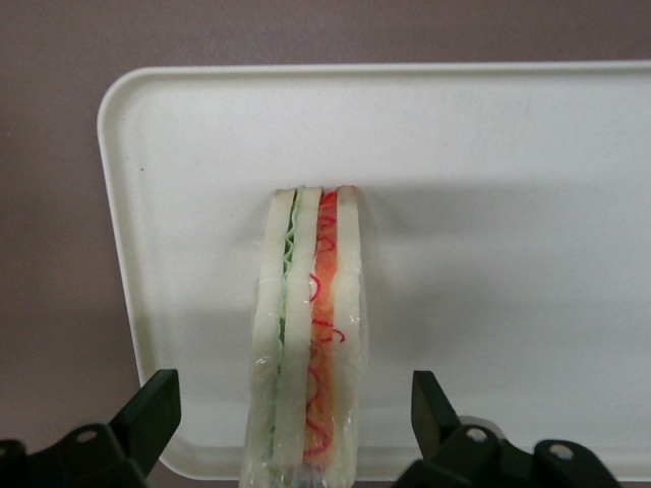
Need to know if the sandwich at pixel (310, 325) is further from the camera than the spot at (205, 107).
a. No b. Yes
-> a
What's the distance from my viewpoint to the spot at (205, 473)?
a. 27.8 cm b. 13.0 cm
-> a
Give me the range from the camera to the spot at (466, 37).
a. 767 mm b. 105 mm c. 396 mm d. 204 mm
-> d
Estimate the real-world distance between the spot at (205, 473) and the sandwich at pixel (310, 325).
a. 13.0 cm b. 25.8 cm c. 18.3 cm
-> c
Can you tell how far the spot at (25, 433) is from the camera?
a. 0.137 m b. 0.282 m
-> b
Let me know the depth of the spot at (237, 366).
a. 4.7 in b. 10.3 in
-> b
